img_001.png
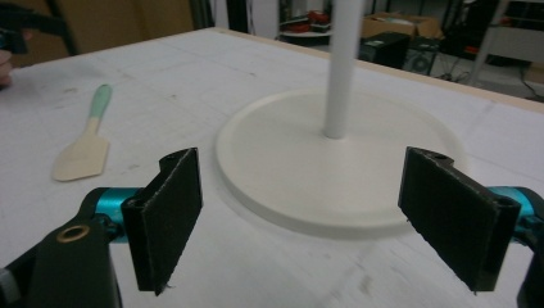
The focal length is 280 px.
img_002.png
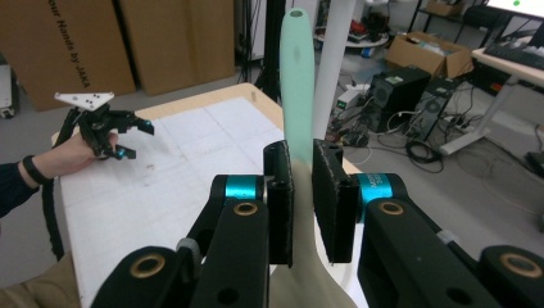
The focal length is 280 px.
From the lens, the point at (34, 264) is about one hundred eleven centimetres away.
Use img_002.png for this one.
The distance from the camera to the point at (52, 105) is one hundred eighty-one centimetres.
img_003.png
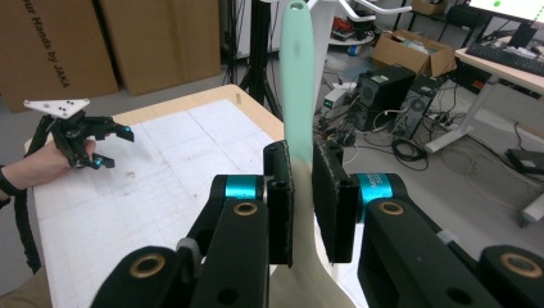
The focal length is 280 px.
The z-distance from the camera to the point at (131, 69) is one hundred eighty-nine centimetres.
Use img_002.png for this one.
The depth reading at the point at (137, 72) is two hundred thirteen centimetres.
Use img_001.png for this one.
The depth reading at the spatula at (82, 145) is twenty-seven centimetres.
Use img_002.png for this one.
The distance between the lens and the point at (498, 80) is two hundred thirty-seven centimetres.
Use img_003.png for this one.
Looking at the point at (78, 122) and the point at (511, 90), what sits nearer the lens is the point at (78, 122).
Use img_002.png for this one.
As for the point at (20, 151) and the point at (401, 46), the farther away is the point at (401, 46).
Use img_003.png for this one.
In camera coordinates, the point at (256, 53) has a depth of one hundred sixty-five centimetres.
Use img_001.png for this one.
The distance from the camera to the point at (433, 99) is thirty-two centimetres.
